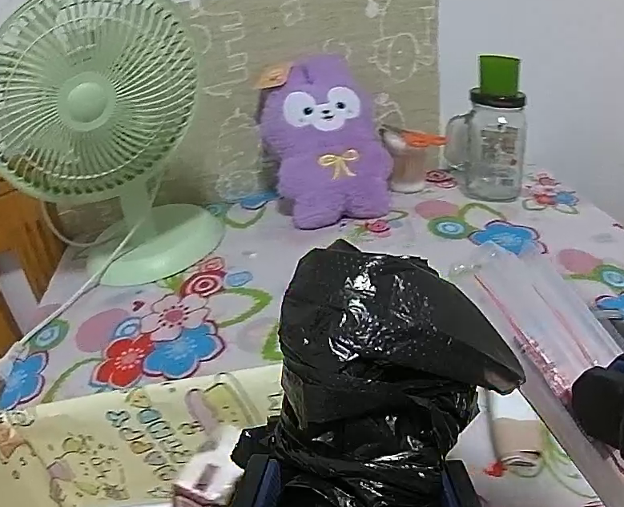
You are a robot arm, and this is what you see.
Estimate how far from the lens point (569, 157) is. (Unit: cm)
76.6 cm
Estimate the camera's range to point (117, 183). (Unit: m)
0.452 m
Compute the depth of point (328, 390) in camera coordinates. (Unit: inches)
3.9 in
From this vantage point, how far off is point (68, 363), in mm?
415 mm
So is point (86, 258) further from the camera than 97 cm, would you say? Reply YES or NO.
NO
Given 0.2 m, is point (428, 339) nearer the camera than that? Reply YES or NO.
YES
